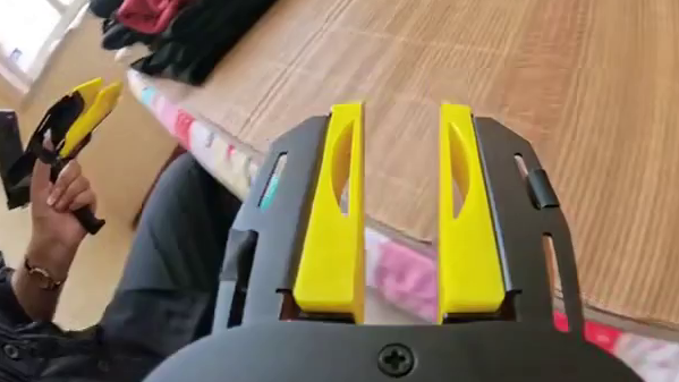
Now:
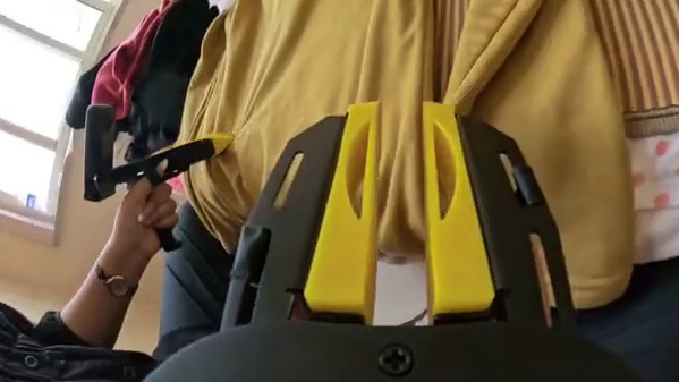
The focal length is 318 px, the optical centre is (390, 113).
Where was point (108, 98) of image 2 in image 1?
[143, 6]
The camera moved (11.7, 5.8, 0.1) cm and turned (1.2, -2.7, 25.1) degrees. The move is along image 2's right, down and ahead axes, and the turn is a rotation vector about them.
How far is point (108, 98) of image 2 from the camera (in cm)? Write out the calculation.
Match in image 1: (143, 6)
Lens distortion: too large to triangulate
Depth: about 61.9 cm
